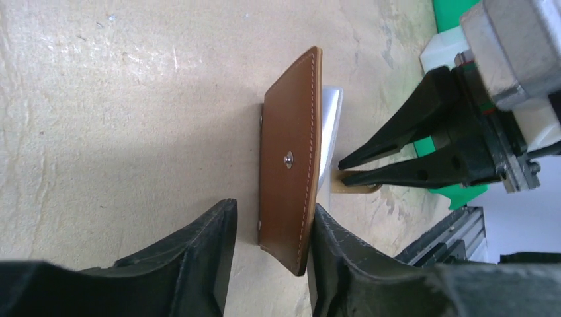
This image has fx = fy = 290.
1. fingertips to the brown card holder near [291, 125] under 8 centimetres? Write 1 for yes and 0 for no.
1
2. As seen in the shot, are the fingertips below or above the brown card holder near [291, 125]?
below
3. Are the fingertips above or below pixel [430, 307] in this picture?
above
